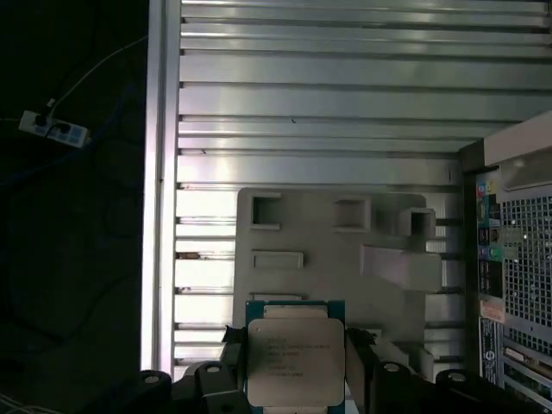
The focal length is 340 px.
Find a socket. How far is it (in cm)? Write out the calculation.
Position in the image: (75, 137)
Edge pixels: (20, 119), (87, 139)
Apparent size = √((87 − 20)² + (139 − 119)²) = 70 px
True size ≈ 23.9 cm
Distance from the camera = focal length × true size ÷ apparent size = 340 × 23.9 ÷ 70 = 116.1 cm
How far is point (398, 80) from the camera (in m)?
0.406
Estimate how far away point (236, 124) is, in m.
0.398
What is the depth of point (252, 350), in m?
0.148
